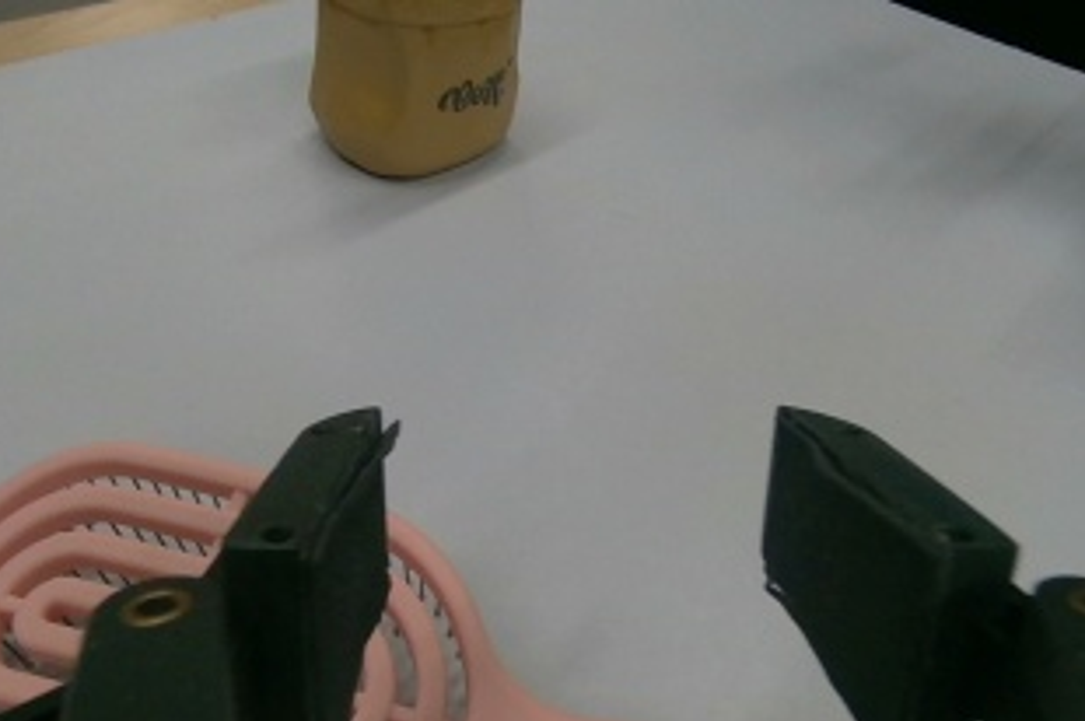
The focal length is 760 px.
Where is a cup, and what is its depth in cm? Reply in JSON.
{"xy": [418, 57], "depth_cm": 27.0}
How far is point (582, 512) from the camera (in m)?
0.206
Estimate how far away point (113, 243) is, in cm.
26.2
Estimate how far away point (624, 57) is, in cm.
40.7
